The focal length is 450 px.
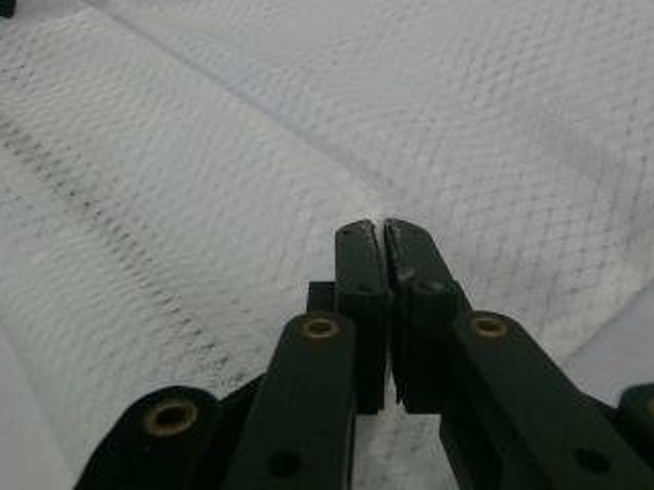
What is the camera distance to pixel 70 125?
0.208 m

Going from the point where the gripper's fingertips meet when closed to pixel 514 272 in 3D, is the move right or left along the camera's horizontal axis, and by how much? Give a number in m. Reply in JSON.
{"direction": "right", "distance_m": 0.046}

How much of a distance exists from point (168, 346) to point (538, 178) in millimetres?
138

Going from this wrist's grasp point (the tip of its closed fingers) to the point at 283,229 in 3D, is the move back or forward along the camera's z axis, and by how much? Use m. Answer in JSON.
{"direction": "forward", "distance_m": 0.048}

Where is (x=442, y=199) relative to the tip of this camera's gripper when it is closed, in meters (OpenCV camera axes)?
(0.027, -0.023, 0.049)

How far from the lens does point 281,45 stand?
0.718ft

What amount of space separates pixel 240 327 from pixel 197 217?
0.173 ft

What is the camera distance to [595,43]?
0.174m

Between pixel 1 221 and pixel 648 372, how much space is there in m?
0.237

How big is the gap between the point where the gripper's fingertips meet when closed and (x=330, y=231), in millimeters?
45

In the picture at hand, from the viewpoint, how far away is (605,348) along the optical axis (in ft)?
0.416

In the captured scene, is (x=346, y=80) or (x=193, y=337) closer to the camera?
(x=193, y=337)

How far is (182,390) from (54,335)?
116 millimetres

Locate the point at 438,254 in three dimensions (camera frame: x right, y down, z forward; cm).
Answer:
(2.3, 0.2, 9.0)

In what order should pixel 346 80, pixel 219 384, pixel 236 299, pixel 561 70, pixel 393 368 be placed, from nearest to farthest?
pixel 393 368, pixel 219 384, pixel 236 299, pixel 561 70, pixel 346 80

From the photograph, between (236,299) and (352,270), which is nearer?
(352,270)

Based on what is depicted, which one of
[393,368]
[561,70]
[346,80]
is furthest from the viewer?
[346,80]

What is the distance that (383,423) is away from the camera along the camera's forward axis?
11.8 cm

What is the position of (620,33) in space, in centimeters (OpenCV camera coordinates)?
(12.0, -8.6, 17.3)

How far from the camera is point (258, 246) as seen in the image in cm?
16.0

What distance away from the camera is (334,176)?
16.6 cm

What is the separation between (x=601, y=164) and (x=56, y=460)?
216mm

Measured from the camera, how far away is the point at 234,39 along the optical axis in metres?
0.229

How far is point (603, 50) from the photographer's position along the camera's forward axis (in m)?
0.172

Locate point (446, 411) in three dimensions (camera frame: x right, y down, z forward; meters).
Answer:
(0.021, 0.029, 0.076)

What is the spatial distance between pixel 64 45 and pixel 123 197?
0.107 metres
